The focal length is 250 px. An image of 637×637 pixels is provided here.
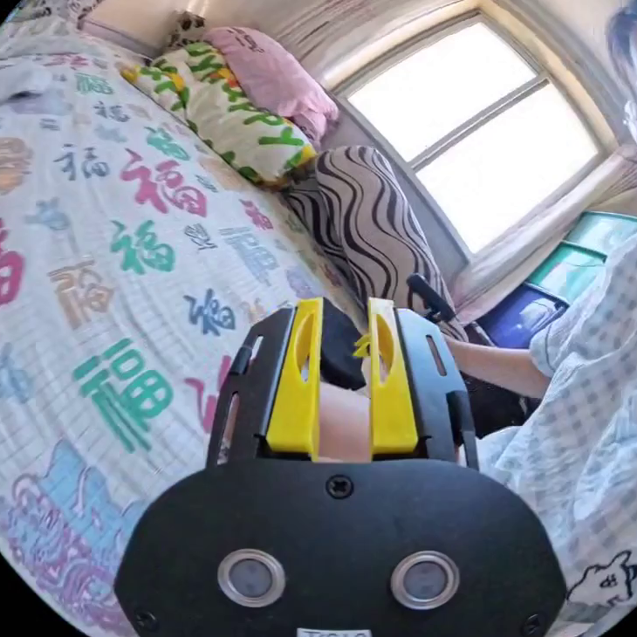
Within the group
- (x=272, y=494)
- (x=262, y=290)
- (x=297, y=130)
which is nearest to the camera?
(x=272, y=494)

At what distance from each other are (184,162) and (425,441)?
0.72 m

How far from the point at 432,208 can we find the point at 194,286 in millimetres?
1185

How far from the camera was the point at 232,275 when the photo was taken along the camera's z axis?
0.44 meters

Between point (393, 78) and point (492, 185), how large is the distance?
3.201ft

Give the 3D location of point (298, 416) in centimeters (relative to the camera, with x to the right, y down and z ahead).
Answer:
(-0.6, 3.0, 7.2)

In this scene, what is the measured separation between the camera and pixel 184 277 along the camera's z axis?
335mm

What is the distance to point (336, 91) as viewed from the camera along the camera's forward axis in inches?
45.50

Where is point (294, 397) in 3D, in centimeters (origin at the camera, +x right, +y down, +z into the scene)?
(-0.8, 2.5, 7.7)

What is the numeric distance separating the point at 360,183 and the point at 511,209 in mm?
1061

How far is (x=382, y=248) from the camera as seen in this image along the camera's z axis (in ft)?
2.47

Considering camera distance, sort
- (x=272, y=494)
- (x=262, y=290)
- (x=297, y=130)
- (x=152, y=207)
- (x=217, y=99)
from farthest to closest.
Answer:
1. (x=297, y=130)
2. (x=217, y=99)
3. (x=262, y=290)
4. (x=152, y=207)
5. (x=272, y=494)

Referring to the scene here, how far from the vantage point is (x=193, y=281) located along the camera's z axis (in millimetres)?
347

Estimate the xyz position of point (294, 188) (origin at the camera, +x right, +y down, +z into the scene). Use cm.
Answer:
(-11.6, -56.2, 97.2)

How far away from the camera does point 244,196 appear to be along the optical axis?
2.253ft

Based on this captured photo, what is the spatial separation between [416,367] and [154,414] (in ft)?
0.82

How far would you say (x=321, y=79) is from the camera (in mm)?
969

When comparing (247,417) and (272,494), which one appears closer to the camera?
(272,494)

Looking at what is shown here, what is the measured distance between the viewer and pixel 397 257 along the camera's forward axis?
737mm

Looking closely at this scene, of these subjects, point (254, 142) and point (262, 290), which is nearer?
point (262, 290)

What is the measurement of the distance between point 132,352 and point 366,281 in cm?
66.8

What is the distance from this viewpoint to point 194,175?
0.51m

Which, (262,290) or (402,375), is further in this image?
(262,290)
